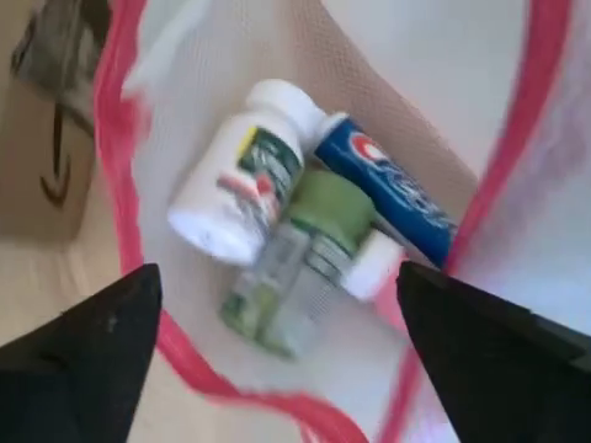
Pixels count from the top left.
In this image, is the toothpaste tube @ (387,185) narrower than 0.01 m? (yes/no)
no
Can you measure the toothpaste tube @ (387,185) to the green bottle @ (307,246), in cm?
5.9 cm
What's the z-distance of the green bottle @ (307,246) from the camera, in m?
0.206 m
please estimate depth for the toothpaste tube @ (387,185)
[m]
0.221 m
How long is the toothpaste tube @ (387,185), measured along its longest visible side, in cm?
9.5 cm
